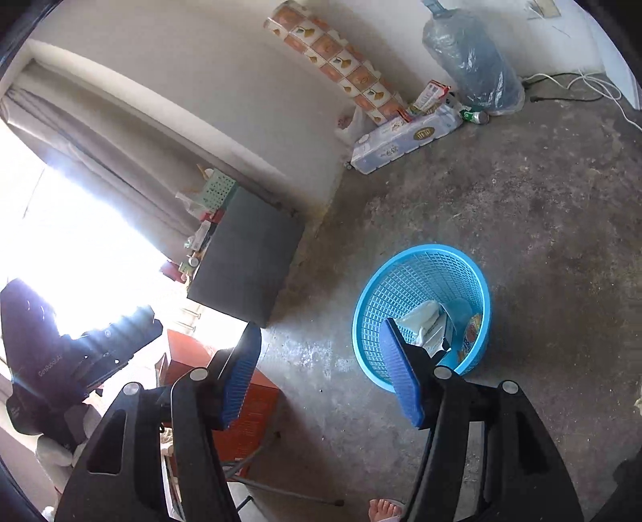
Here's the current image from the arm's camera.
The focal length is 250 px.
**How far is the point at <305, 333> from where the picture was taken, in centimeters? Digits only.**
89.5

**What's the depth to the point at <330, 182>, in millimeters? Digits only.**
1193

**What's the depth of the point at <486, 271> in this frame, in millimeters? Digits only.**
479

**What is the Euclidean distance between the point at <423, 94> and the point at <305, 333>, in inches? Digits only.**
42.6

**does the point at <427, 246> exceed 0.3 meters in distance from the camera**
Yes

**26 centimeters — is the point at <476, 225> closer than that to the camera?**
No

